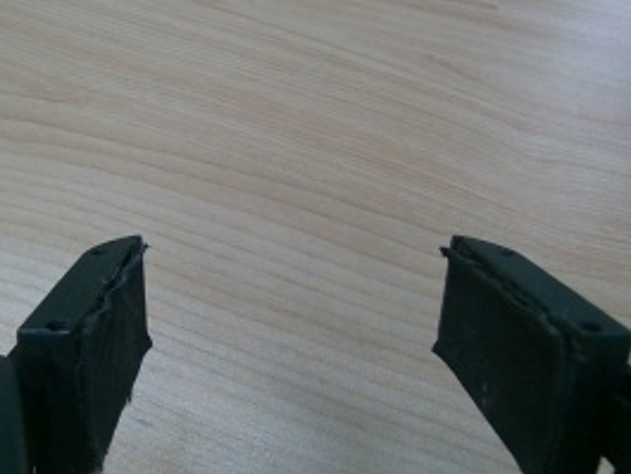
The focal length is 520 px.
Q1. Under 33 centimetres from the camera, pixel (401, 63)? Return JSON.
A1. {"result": true}

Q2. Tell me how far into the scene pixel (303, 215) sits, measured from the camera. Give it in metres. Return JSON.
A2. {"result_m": 0.178}

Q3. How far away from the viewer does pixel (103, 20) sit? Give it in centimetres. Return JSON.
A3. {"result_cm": 22.9}

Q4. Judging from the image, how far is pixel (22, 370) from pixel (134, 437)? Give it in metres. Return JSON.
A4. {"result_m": 0.075}

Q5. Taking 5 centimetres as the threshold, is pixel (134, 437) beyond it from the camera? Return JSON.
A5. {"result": true}

